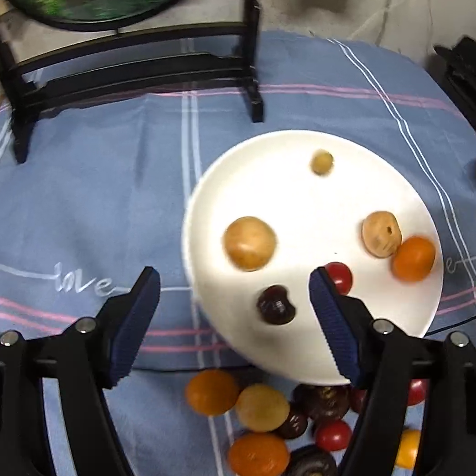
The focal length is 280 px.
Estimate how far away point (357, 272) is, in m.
0.24
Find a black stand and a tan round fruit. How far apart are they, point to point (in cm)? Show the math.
Black stand: at (124, 77), depth ≈ 33.8 cm
Tan round fruit: at (249, 242), depth ≈ 21.8 cm
Gap across the image ≈ 25.7 cm
Depth gap = 33.8 − 21.8 = 12.0 cm
Total distance = √(gap across the image² + depth gap²) = √(25.7² + 12.0²) = 28.4 cm
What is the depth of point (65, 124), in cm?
33.8
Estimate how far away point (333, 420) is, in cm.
14.9
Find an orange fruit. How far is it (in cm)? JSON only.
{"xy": [413, 258], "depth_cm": 21.4}
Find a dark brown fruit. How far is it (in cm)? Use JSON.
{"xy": [276, 304], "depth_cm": 19.7}
